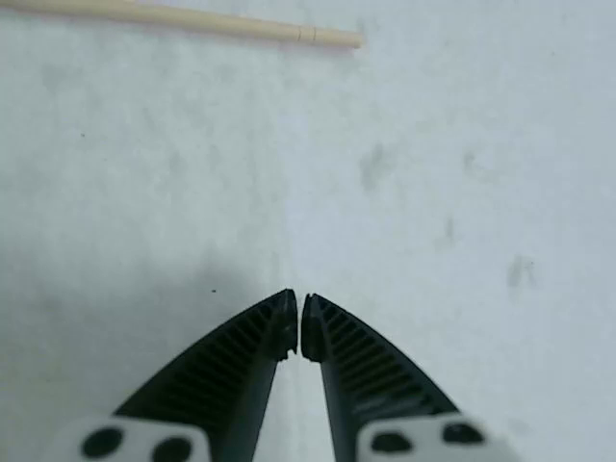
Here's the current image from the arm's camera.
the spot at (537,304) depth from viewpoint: 0.184m
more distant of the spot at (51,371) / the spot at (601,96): the spot at (601,96)
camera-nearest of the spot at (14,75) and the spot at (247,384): the spot at (247,384)
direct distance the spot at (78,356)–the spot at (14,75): 0.086m
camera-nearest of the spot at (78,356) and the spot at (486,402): the spot at (78,356)
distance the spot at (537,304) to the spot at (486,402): 0.047m
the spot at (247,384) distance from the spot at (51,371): 0.068m
